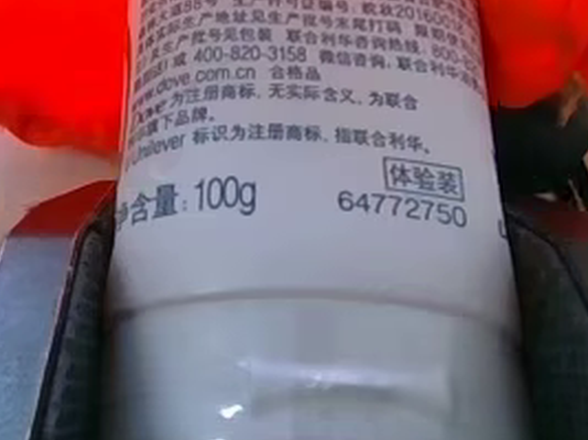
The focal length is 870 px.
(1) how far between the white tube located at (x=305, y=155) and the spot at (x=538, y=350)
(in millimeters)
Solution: 26
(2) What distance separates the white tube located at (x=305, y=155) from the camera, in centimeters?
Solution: 7.6
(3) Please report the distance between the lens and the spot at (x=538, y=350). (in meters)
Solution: 0.078
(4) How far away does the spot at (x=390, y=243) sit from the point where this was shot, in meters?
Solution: 0.073
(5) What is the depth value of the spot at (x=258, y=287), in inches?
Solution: 2.8
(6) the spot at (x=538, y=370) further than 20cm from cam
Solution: Nope.
